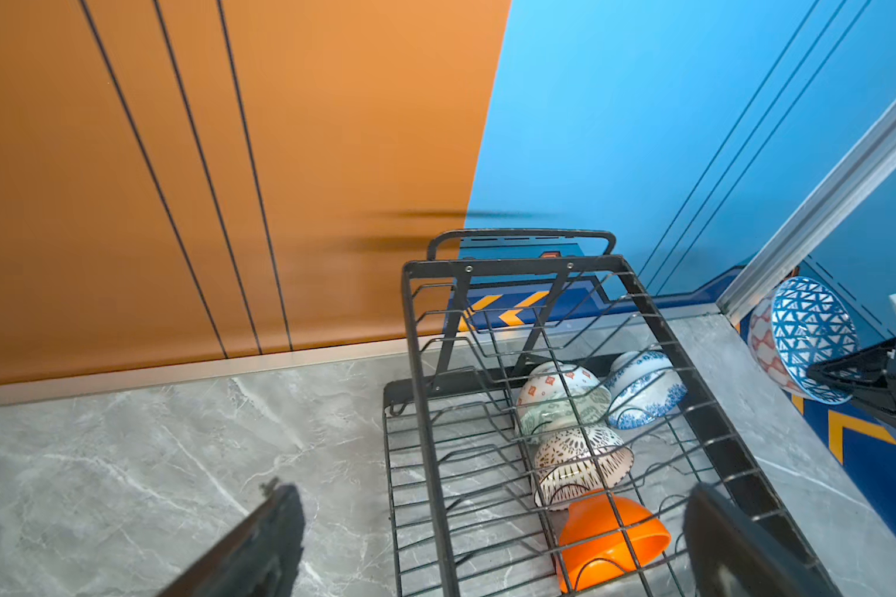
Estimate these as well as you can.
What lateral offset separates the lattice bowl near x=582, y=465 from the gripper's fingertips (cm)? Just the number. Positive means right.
8.8
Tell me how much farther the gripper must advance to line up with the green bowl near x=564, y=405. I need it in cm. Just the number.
25.9
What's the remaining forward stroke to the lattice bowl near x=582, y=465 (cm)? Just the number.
21.1
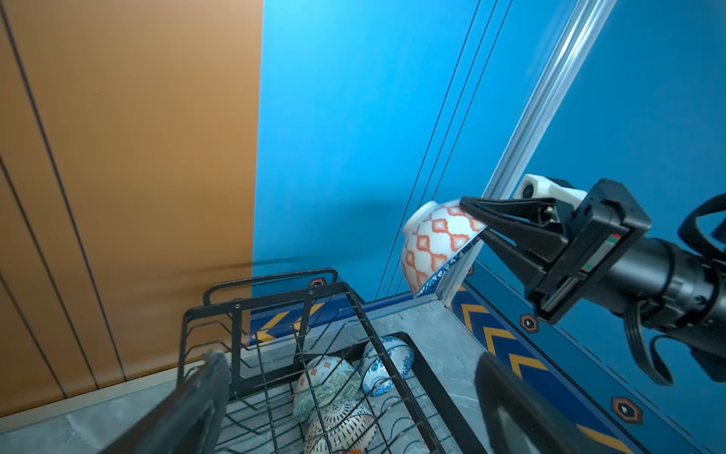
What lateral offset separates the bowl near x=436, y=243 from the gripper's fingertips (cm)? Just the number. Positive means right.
7.4
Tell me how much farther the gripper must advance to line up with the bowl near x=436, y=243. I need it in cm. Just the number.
12.8
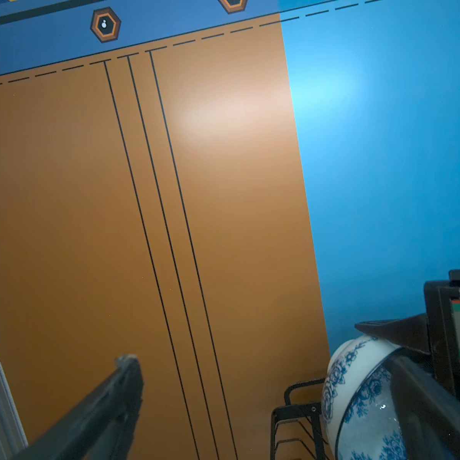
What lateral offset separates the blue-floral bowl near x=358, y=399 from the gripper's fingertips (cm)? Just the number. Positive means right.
6.7
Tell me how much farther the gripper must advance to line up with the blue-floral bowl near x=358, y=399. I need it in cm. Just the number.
5.2
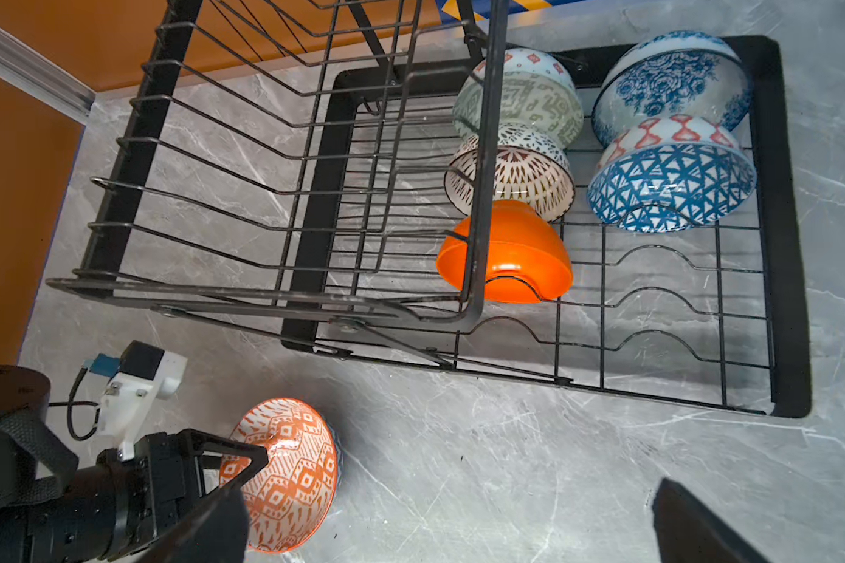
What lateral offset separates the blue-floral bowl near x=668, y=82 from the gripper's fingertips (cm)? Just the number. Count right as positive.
17.9
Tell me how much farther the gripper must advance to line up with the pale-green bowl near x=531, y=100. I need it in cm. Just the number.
29.2
